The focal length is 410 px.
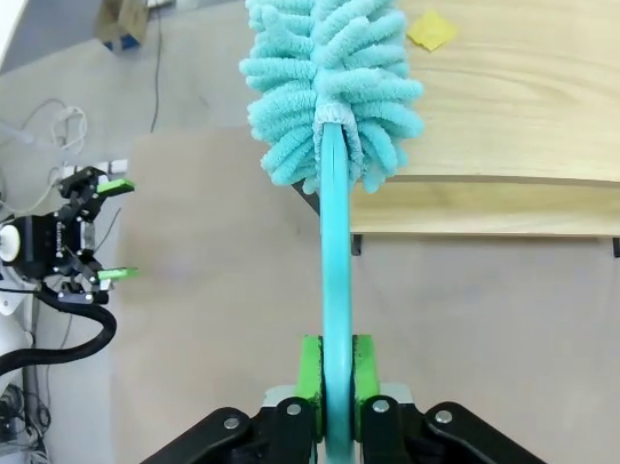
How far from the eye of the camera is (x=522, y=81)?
0.22 meters

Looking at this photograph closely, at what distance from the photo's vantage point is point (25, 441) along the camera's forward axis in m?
1.50

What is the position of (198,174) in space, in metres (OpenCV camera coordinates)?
(-0.179, -0.093, 0.642)

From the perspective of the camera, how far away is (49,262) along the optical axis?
39.6cm

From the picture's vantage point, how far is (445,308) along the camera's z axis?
0.53m

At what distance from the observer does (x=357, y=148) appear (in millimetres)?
136

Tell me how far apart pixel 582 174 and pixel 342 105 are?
0.558 feet

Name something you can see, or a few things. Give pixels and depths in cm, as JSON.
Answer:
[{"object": "top board", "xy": [523, 105], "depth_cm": 22.1}, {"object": "teal fluffy duster", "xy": [328, 70], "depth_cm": 13.0}, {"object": "yellow scrap", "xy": [431, 32], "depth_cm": 24.1}]

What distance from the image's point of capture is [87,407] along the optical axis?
158.4 cm

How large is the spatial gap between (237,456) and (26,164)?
2.44m

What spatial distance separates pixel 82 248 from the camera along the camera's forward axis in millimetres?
400

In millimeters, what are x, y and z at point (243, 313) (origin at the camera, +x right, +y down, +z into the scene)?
(-97, 119, 587)

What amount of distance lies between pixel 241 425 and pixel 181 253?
0.56 m

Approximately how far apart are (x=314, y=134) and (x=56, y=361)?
49.9cm

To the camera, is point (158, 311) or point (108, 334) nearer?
point (108, 334)

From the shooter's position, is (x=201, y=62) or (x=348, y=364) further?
(x=201, y=62)

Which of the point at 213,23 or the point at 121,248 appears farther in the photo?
the point at 213,23

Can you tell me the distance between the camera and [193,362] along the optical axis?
590 millimetres
